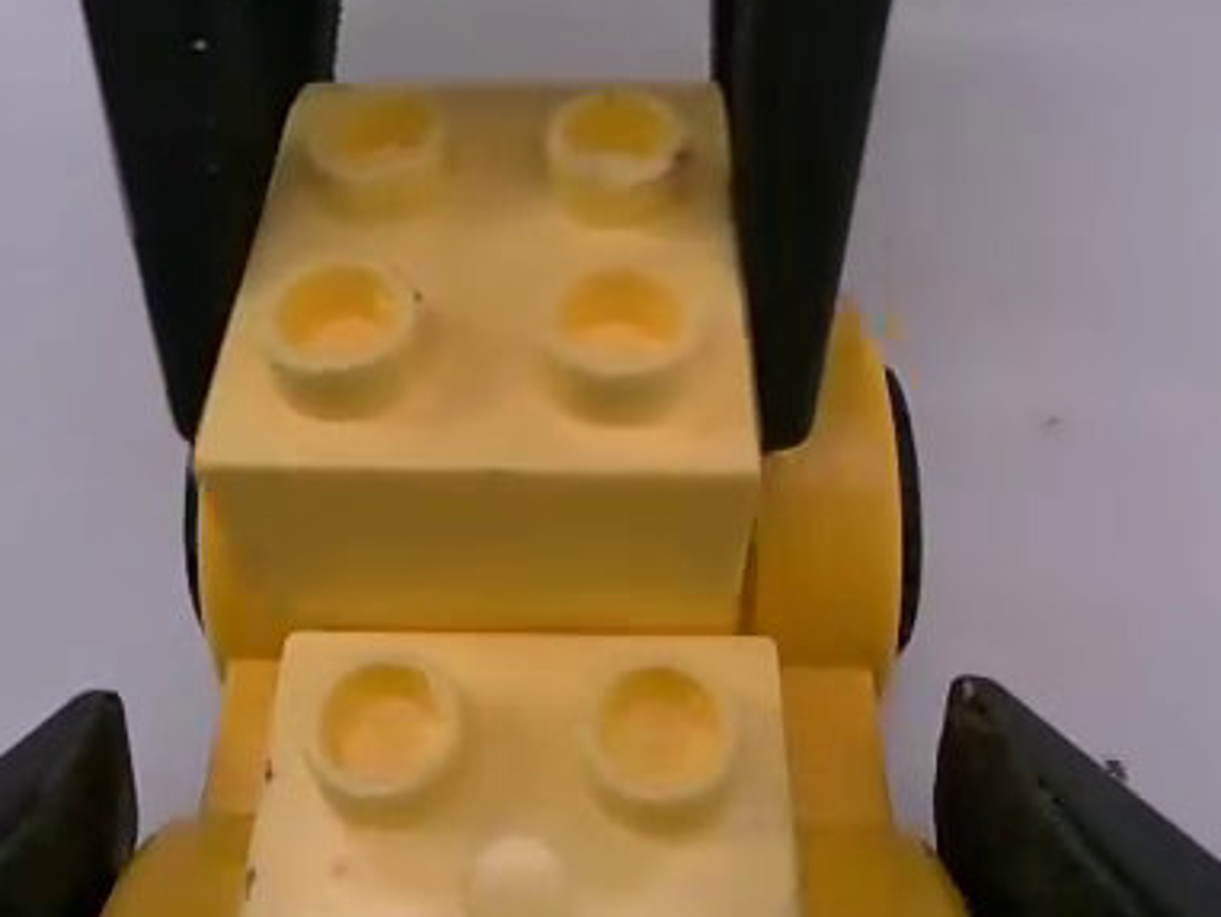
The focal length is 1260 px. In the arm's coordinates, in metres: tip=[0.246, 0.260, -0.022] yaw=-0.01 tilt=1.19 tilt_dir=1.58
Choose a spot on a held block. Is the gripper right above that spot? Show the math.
Held block: at (481, 305)
Where the gripper would land: (540, 761)
Error right in the image ≈ -0.001 m
Error up in the image ≈ 0.014 m
Image right, in the arm's axes = (cos(yaw), sin(yaw)) = (cos(-0.01), sin(-0.01)) = (1.000, -0.010)
Image up, in the arm's axes = (-sin(yaw), cos(yaw)) = (0.010, 1.000)
Move = error right × image right + error up × image up = -0.001 × (1.000, -0.010) + 0.014 × (0.010, 1.000) = (-0.001, 0.014) m
New position = tip + move = (0.246, 0.260) + (-0.001, 0.014) = (0.245, 0.274) m
Length of the move = √((-0.001)² + 0.014²) = 0.014 m
Lined up (within 0.02 m)? 0.014 < 0.02, so yes
